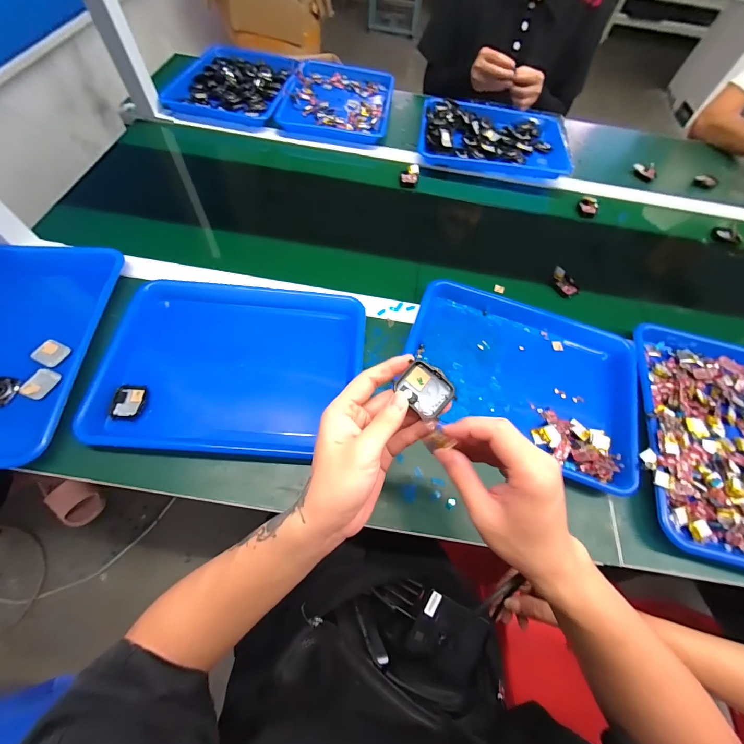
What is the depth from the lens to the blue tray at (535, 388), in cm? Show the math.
Opposite edges: (406, 340), (639, 426)
True span across the view ≈ 36.9 cm
Span in pixels = √((639 − 406)² + (426 − 340)²) = 248 px
Focal length ≈ 330 px
Distance = focal length × true span / span in pixels = 330 × 36.9 / 248 = 49.1 cm
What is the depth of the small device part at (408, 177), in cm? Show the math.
Opposite edges: (410, 164), (410, 188)
True span across the view ≈ 5.2 cm
Span in pixels = 188 − 164 = 24 px
Distance = focal length × true span / span in pixels = 330 × 5.2 / 24 = 71.5 cm
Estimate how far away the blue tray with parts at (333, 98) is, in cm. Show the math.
Opposite edges: (282, 94), (389, 114)
True span across the view ≈ 26.9 cm
Span in pixels = √((389 − 282)² + (114 − 94)²) = 109 px
Distance = focal length × true span / span in pixels = 330 × 26.9 / 109 = 81.4 cm
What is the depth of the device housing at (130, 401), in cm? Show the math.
Opposite edges: (111, 402), (145, 402)
True span across the view ≈ 4.4 cm
Span in pixels = 145 − 111 = 34 px
Distance = focal length × true span / span in pixels = 330 × 4.4 / 34 = 42.7 cm
